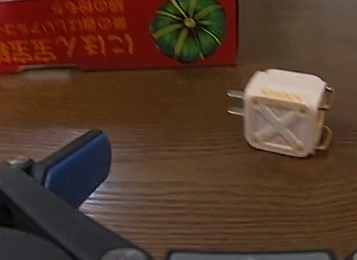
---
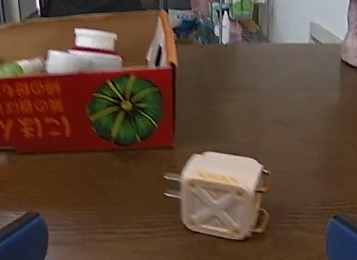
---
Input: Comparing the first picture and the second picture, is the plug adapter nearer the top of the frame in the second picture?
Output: no
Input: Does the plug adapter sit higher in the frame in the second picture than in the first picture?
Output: no
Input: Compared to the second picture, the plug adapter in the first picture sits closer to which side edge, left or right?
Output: right
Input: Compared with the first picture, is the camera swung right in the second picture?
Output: yes
